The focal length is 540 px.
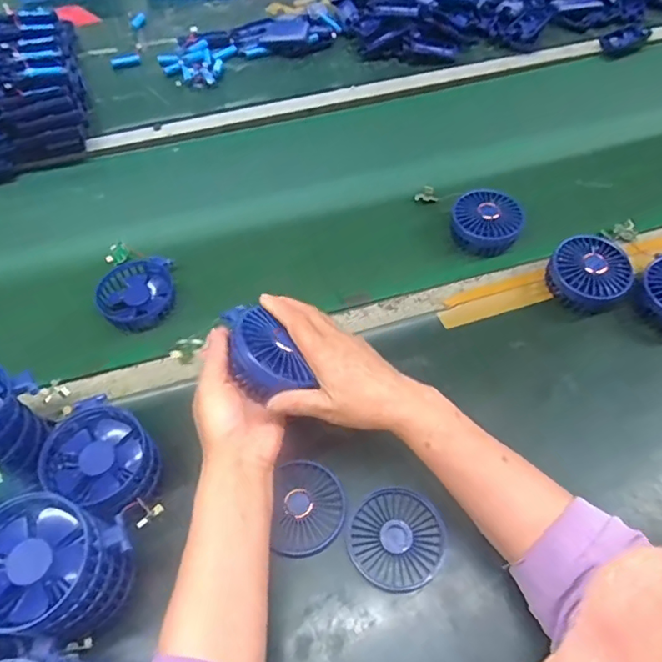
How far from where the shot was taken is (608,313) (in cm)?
59.8

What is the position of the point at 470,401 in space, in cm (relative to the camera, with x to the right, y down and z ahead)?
(15.6, 7.9, 59.8)

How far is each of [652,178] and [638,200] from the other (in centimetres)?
7.1

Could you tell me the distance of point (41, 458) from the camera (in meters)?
0.464

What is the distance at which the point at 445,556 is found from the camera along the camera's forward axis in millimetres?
482

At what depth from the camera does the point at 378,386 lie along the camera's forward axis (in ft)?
1.444

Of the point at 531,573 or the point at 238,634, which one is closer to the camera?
the point at 238,634

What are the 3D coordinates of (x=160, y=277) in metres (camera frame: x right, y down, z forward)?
(-0.209, -0.066, 0.655)

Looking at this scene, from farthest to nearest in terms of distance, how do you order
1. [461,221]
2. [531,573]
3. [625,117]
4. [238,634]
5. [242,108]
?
1. [625,117]
2. [242,108]
3. [461,221]
4. [531,573]
5. [238,634]

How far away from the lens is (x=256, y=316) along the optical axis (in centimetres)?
46.3

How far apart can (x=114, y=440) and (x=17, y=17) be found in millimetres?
792

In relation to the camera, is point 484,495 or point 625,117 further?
point 625,117

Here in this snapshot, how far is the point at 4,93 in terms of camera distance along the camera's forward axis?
0.761 meters

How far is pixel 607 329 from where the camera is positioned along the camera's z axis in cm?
59.4

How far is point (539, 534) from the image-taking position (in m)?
0.403

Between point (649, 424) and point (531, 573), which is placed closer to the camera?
point (531, 573)

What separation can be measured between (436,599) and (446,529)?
60mm

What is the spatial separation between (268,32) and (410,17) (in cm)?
25.1

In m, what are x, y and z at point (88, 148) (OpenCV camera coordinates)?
(-0.371, -0.279, 0.820)

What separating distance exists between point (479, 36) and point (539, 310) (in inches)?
23.42

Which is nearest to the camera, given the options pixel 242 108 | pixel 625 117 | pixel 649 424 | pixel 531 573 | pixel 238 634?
pixel 238 634

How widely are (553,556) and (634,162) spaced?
32.47 inches

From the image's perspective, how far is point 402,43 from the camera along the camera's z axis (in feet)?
2.982
